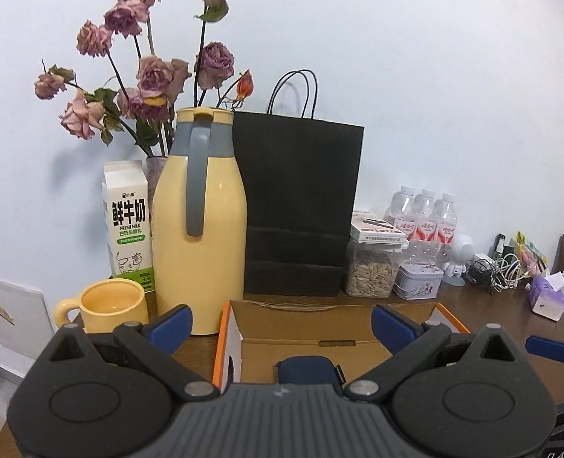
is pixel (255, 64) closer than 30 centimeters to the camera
no
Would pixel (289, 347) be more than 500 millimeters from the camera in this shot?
no
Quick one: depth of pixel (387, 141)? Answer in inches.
About 22.9 inches.
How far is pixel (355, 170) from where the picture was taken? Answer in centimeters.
Depth: 47.3 centimeters.
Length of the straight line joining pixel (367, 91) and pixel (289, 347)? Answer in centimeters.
Close to 53.2 centimeters.
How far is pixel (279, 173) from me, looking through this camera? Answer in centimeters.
About 47.9 centimeters.
